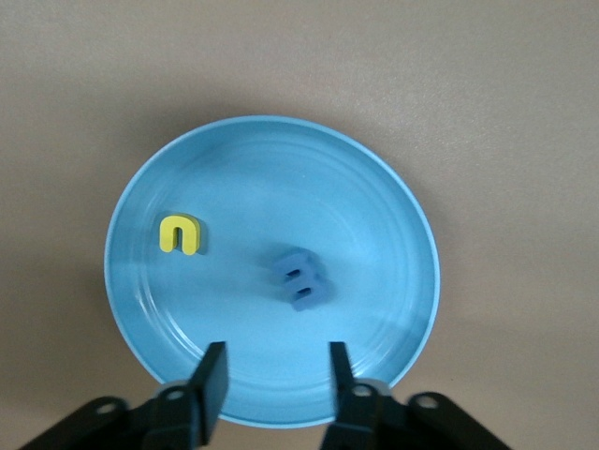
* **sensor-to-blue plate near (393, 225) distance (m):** 0.21
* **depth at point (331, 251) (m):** 0.23
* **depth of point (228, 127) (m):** 0.19
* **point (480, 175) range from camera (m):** 0.21
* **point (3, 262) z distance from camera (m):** 0.25
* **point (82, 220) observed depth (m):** 0.23
